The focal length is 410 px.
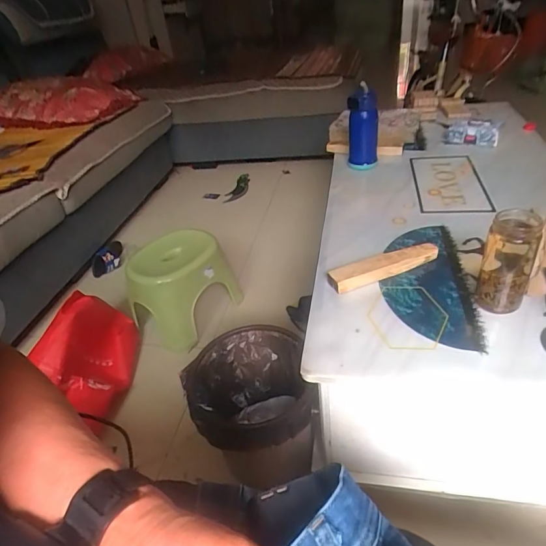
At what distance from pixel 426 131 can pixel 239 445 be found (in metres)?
1.17

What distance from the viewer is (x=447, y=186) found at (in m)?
1.03

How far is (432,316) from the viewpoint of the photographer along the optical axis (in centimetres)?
66.8

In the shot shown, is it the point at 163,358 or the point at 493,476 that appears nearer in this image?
the point at 493,476

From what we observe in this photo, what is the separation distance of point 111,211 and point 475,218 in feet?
4.21

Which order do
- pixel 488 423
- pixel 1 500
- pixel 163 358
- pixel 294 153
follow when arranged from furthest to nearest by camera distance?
pixel 294 153 → pixel 163 358 → pixel 488 423 → pixel 1 500

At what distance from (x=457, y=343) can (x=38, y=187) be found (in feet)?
4.22

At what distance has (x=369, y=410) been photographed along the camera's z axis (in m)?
0.66

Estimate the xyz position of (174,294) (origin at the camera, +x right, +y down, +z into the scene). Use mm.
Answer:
(-290, 64, 1204)

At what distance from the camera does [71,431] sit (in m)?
0.33

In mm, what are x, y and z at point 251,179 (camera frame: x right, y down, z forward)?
(-109, -481, 2107)

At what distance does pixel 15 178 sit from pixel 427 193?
4.142 ft

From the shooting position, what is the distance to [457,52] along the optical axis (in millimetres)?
1903

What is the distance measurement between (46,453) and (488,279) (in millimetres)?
622

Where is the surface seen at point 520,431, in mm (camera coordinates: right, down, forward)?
(373, 239, 617)

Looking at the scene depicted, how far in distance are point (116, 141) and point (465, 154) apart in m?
1.26

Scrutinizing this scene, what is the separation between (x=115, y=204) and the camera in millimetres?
1592

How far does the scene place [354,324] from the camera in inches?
26.39

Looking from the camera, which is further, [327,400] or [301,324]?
[301,324]

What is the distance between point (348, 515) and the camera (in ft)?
0.96

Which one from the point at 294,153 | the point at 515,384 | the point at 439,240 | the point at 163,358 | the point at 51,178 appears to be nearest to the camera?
the point at 515,384

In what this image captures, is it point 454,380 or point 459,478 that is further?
point 459,478

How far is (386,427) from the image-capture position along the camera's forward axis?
2.239 ft
